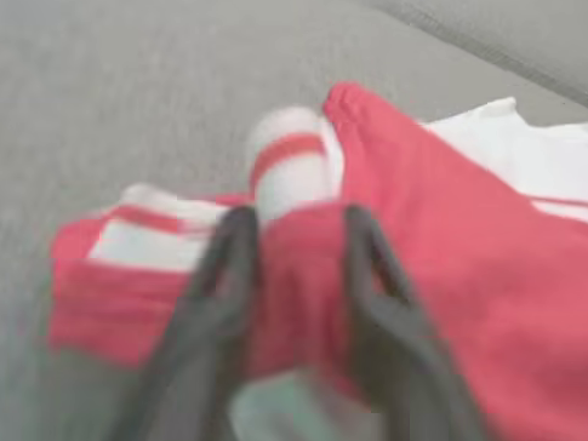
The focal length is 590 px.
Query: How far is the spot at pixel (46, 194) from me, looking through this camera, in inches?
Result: 6.7 in.
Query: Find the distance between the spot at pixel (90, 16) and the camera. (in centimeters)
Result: 23.5 cm.
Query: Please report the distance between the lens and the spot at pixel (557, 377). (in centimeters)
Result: 15.0 cm.
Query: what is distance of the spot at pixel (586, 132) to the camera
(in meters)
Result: 0.281 m.
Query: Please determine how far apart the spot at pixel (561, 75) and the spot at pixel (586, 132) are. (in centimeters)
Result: 38.7 cm.
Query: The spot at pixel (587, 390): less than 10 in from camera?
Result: Yep.
